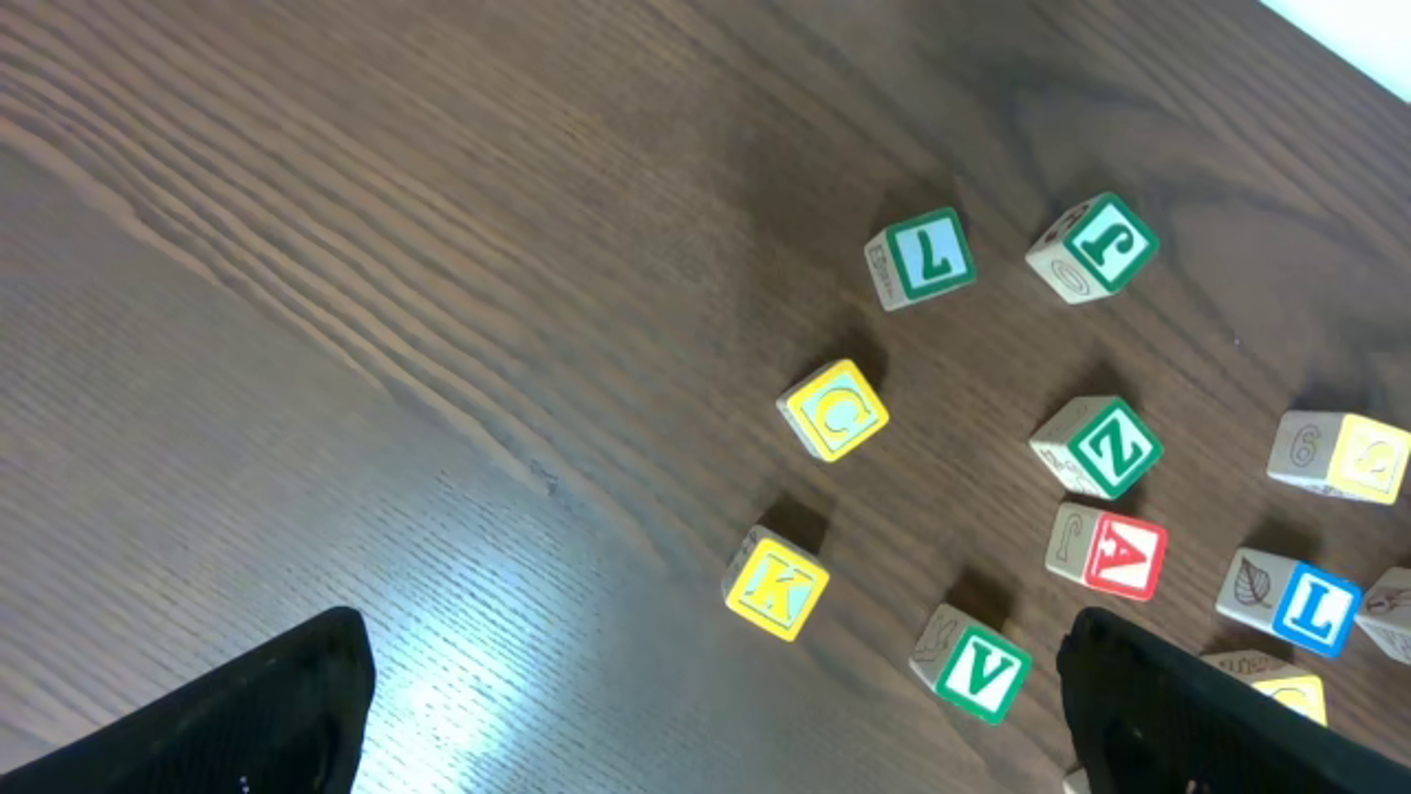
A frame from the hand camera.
Q1. Is the yellow-faced cube at <830, 406> too wide to fit between the fingers when they open to 0.02 meters? (yes/no)
A1. Yes.

Q2. In the frame, is the yellow-faced cube at <830, 406> to the right or to the left of the light-wood cube at <1339, 453>?
A2. left

